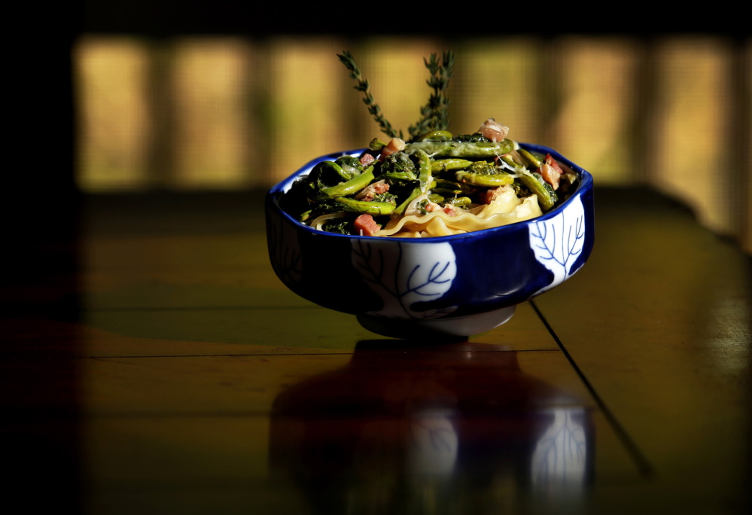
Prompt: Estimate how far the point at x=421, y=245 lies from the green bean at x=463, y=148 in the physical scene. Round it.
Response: about 3 inches

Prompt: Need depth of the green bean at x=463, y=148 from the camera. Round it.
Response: about 24 inches

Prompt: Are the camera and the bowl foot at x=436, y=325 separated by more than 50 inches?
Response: no

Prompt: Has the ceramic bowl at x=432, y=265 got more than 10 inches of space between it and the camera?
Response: yes

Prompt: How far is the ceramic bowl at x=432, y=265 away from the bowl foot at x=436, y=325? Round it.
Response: about 2 inches

